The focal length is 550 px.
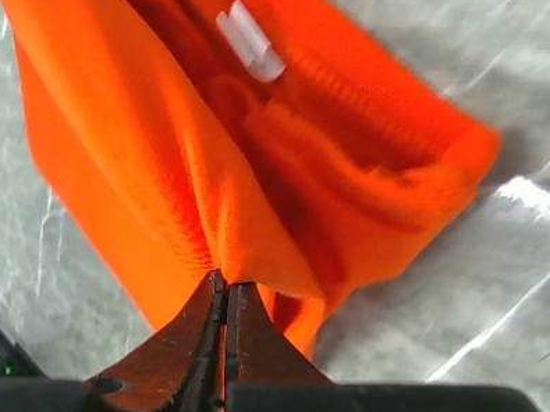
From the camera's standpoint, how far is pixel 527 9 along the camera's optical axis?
0.518 feet

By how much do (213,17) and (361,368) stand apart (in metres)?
0.164

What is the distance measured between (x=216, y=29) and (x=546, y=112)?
0.129 m

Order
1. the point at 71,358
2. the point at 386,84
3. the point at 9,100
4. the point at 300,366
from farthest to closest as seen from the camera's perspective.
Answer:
1. the point at 71,358
2. the point at 9,100
3. the point at 386,84
4. the point at 300,366

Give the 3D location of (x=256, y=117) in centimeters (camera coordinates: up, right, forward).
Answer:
(3.5, -0.7, 21.8)

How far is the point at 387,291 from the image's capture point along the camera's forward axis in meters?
0.222

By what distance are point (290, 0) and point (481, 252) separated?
4.48 inches

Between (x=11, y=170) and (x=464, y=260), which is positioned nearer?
(x=464, y=260)

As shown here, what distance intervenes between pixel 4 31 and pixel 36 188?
12.4cm

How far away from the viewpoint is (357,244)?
0.199 m

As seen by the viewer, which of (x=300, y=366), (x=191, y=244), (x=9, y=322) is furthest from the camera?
(x=9, y=322)

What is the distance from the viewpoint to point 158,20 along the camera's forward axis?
240 mm

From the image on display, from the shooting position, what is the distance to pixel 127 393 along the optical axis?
0.069 metres

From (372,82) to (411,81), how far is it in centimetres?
1.4

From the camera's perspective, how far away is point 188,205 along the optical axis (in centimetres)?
16.0

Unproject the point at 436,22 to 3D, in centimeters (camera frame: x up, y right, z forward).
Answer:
(5.8, 5.1, 17.7)

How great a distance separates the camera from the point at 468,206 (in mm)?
188

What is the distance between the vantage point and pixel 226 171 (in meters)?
0.162

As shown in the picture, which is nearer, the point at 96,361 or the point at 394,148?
the point at 394,148

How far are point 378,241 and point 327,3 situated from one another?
8.7 centimetres

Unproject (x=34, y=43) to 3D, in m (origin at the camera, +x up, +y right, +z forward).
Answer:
(0.056, -0.083, 0.184)

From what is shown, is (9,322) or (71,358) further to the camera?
(9,322)

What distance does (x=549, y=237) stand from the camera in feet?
0.565
